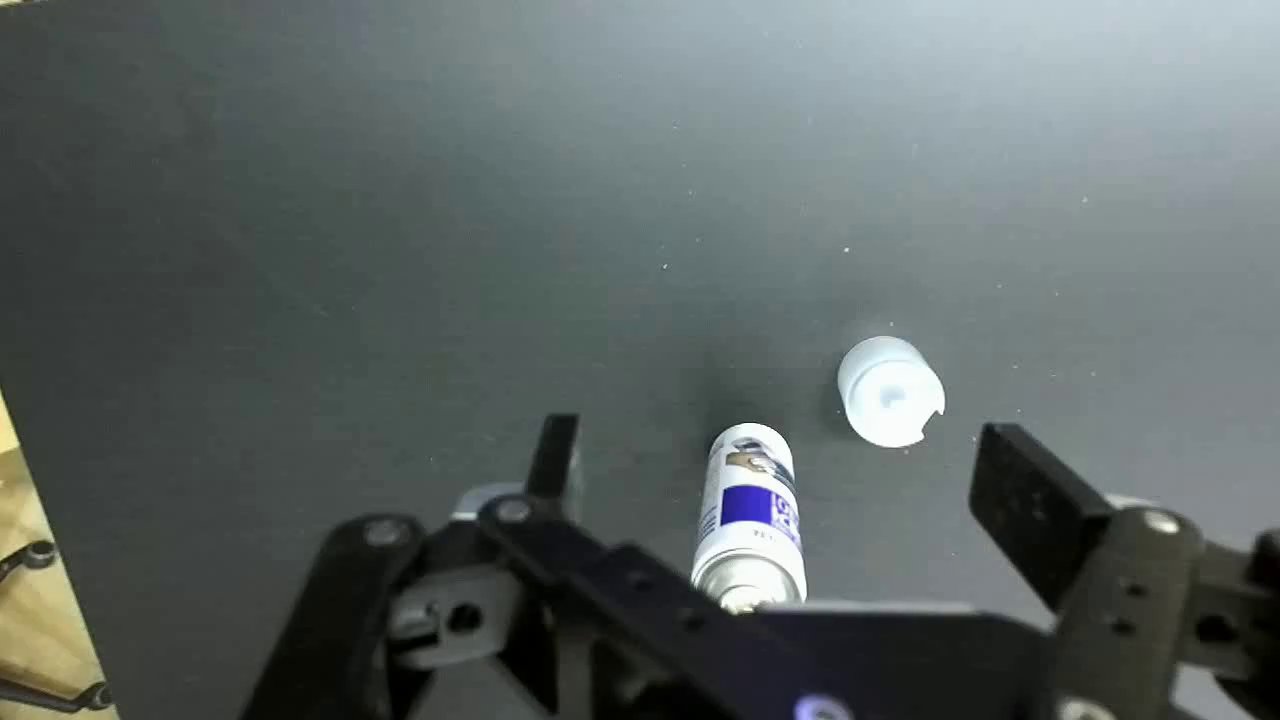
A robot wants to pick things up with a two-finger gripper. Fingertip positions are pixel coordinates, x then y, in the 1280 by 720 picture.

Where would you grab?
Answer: [[830, 411], [945, 361]]

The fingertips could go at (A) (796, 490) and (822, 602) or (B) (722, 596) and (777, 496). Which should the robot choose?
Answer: B

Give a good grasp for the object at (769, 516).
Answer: [[670, 582], [806, 517]]

